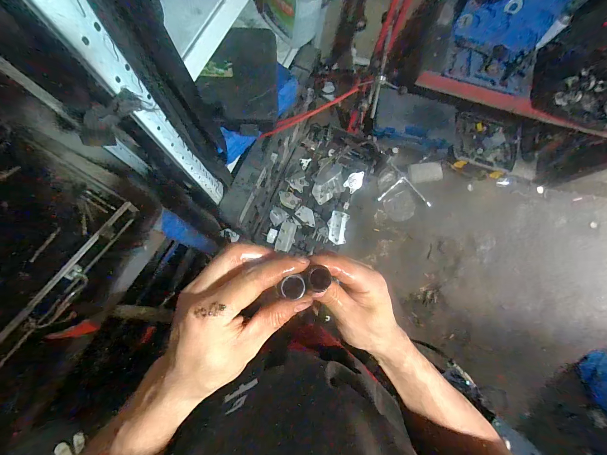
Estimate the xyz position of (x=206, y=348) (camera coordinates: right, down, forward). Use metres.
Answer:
(-0.072, 0.090, 0.199)

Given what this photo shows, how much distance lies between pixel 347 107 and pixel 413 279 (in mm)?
1078

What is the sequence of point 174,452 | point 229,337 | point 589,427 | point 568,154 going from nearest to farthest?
1. point 229,337
2. point 174,452
3. point 589,427
4. point 568,154

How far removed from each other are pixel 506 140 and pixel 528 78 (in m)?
0.52

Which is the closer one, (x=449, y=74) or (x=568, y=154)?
(x=449, y=74)

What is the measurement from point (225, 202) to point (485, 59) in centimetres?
116.4

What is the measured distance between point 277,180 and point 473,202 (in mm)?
1152

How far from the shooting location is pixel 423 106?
1438mm

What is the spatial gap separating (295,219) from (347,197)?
0.30 m

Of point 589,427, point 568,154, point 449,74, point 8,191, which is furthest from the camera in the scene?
point 568,154

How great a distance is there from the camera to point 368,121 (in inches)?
57.90

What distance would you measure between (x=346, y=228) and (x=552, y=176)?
1.36 meters

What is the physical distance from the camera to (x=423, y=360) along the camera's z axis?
303 millimetres

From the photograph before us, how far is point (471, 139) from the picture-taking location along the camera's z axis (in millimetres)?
1539

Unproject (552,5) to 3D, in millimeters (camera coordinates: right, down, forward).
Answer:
(925, -823, 990)

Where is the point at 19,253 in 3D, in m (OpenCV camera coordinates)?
(-0.636, 0.058, 0.602)

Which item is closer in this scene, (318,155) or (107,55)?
(107,55)

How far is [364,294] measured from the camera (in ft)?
0.87

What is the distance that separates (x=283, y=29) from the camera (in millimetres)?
910

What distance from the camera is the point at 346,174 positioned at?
1.42 m

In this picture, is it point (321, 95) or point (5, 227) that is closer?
point (5, 227)

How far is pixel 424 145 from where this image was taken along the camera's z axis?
152.7 centimetres

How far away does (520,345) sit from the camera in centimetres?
136.6
